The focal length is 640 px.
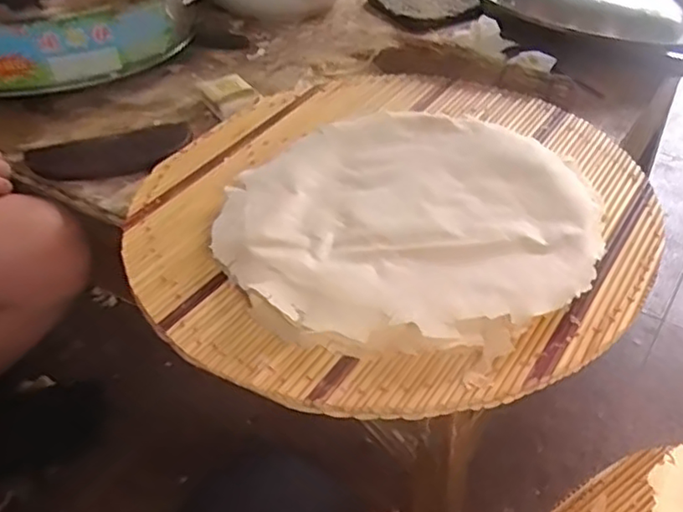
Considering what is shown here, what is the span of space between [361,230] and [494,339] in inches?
7.47

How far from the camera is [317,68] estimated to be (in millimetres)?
1057

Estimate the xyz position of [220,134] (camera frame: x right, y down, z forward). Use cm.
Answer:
(-14.7, -15.4, 86.3)

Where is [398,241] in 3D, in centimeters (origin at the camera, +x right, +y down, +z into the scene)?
(5.5, -1.3, 59.9)

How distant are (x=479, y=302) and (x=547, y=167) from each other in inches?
8.65

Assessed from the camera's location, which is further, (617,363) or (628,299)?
(617,363)

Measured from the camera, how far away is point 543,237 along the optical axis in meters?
0.57

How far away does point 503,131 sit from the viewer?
715 mm

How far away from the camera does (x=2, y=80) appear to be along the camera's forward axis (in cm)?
82.7

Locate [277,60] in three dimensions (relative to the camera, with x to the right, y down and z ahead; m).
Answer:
(-0.104, -0.341, 1.178)

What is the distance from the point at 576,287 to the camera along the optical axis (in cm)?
50.9

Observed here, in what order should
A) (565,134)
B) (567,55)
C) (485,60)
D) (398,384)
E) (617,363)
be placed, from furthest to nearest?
(617,363), (567,55), (485,60), (565,134), (398,384)

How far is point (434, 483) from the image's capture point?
27.46 inches

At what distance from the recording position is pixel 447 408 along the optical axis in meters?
0.47

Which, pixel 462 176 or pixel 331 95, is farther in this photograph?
pixel 331 95

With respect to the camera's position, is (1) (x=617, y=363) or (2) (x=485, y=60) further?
(1) (x=617, y=363)

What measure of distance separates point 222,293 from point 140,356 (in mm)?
823

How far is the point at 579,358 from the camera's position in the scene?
478 millimetres

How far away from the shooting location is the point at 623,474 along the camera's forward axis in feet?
1.99

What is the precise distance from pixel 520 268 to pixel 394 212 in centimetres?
15.0

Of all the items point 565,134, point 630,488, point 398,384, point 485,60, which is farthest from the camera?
point 485,60

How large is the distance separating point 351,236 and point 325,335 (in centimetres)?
13.5

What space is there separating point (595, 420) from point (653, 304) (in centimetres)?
32.2
